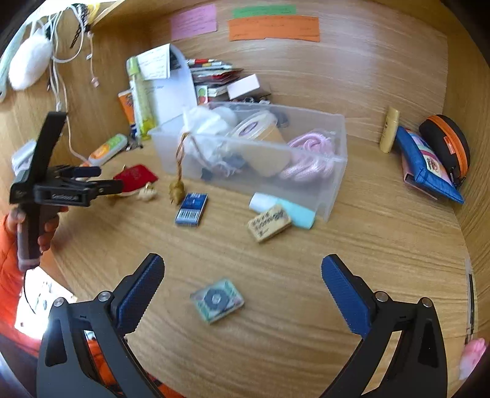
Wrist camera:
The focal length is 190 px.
**From this camera angle, which side of the gold charm should you search to find the tan tag near x=269, y=223: left or right?
(A) right (B) left**
A

**If a horizontal line swept down the image from its top edge, which would it touch first, the gold charm or the small square packet near x=218, y=300?
(A) the gold charm (B) the small square packet**
A

**If a gradient fades the image to black at its top edge, which of the tan tag near x=269, y=223 or the small square packet near x=218, y=300 would be dimmed more?
(A) the tan tag (B) the small square packet**
A

**Turn the photo upside down with a half-turn. Is the tan tag near x=269, y=223 then to the left or right of the gold charm?
(A) left (B) right**
A

**Stretching a string straight from the camera to each, which of the blue packet near x=191, y=209 or the small square packet near x=218, y=300 needs more string?
(A) the blue packet (B) the small square packet**
A

